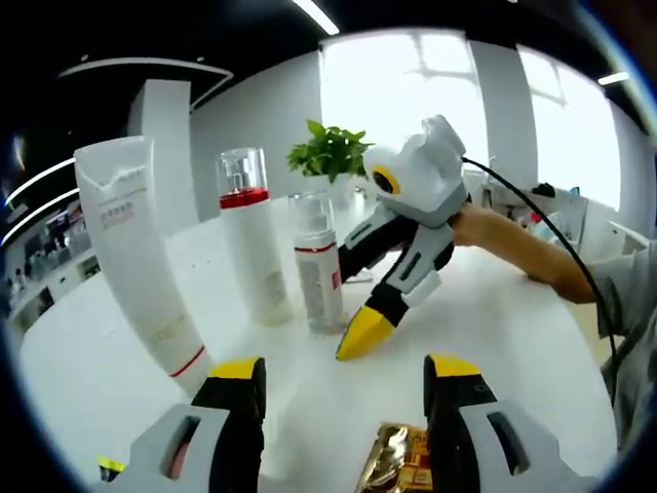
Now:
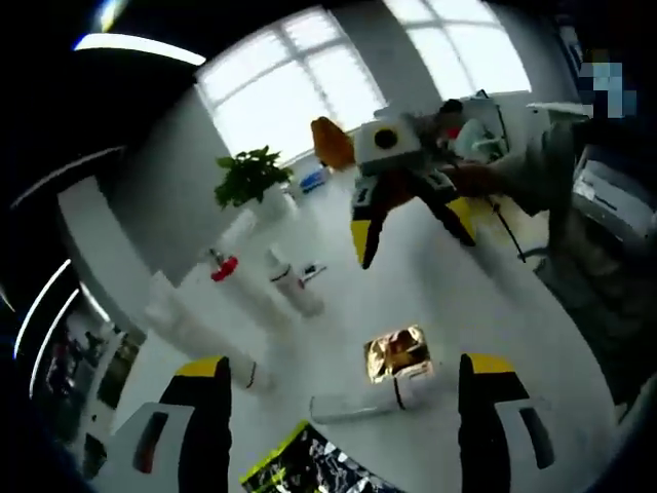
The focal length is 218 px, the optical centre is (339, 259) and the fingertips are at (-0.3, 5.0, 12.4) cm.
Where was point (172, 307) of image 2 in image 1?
[122, 189]
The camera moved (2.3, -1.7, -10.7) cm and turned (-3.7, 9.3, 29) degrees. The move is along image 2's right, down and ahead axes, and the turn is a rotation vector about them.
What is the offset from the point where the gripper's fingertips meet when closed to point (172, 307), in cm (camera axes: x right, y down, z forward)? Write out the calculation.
Same point in image 1: (122, 189)
Lens distortion: too large to triangulate
Estimated depth ≈ 16.1 cm
Right of the camera ≈ -16.0 cm
Down from the camera ≈ 4.6 cm
Offset = (right, down, depth) - fingertips = (-16.0, 4.6, 16.1) - (-0.3, 5.0, 12.4) = (-15.7, -0.4, 3.7) cm
Is that point where the fingertips would close? no
